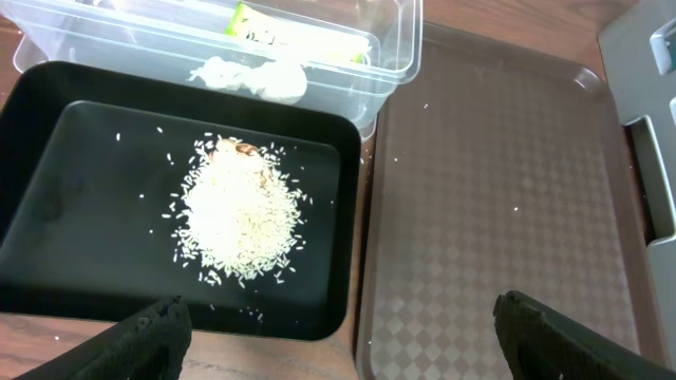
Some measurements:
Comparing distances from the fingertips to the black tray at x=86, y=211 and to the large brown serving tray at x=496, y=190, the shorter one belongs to the black tray.
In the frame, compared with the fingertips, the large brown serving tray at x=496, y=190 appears higher.
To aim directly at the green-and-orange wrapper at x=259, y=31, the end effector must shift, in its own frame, up.
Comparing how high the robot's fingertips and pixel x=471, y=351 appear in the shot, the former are higher.
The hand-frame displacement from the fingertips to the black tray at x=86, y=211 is 20 centimeters to the left, 6 centimeters down and 17 centimeters forward.
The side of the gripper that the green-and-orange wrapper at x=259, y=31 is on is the left.
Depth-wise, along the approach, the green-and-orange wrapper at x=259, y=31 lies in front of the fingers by 31 centimeters.
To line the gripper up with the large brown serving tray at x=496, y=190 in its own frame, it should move 16 centimeters to the right and 9 centimeters down.
